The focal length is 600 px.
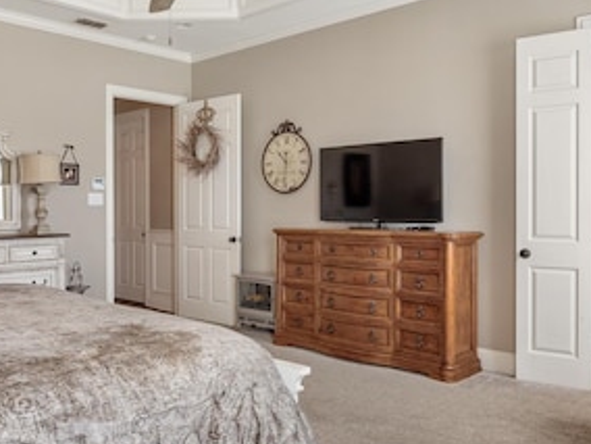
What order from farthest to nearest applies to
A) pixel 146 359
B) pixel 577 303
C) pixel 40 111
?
pixel 40 111, pixel 577 303, pixel 146 359

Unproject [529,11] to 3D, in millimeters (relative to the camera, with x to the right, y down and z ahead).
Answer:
(1533, -1422, 4310)

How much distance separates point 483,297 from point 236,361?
2989mm

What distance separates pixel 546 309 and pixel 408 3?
96.9 inches

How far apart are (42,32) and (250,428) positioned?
14.1ft

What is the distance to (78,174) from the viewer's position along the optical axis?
5.19 meters

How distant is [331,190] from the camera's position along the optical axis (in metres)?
5.24

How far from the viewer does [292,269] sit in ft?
16.7

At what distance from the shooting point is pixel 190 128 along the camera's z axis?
6.06 meters

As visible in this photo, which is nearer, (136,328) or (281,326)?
(136,328)

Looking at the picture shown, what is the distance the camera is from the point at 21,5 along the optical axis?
451 centimetres

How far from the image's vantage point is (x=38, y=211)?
472cm

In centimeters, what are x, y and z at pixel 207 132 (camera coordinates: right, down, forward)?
(-92, -90, 593)

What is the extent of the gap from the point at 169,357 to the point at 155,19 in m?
3.97

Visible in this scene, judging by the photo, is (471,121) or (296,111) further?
(296,111)

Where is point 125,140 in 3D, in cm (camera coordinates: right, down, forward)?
(-223, -106, 753)

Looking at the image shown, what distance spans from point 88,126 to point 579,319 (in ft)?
13.6

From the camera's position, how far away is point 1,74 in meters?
4.65

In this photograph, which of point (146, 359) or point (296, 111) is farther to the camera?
point (296, 111)

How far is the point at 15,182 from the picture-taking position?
4.71 m

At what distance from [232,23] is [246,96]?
32.4 inches

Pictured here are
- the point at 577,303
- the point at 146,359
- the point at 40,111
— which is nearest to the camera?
the point at 146,359

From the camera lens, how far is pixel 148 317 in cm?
235
